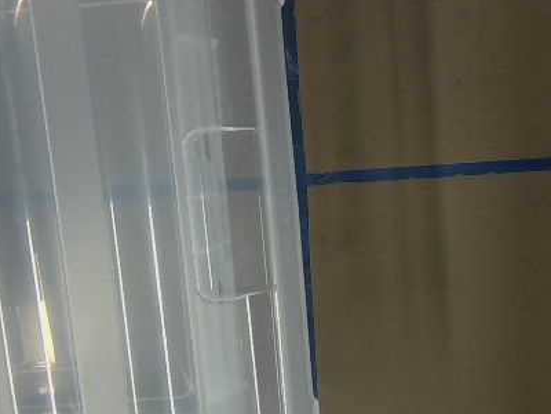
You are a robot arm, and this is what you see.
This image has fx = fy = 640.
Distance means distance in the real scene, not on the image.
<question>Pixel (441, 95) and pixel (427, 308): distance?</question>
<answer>16.6 cm</answer>
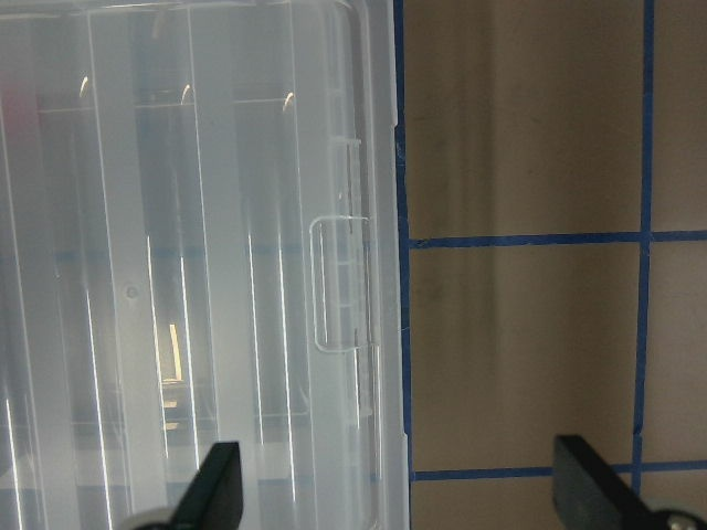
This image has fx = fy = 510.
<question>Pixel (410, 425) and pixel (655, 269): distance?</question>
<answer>28.9 cm</answer>
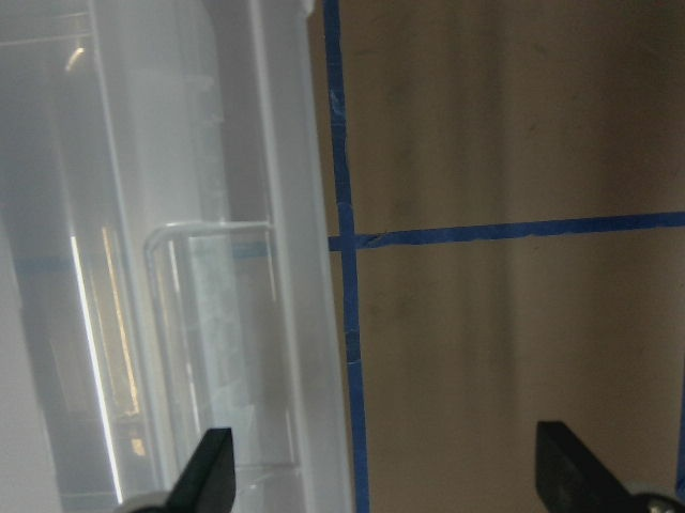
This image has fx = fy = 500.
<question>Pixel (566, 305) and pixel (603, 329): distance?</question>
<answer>3.2 cm</answer>
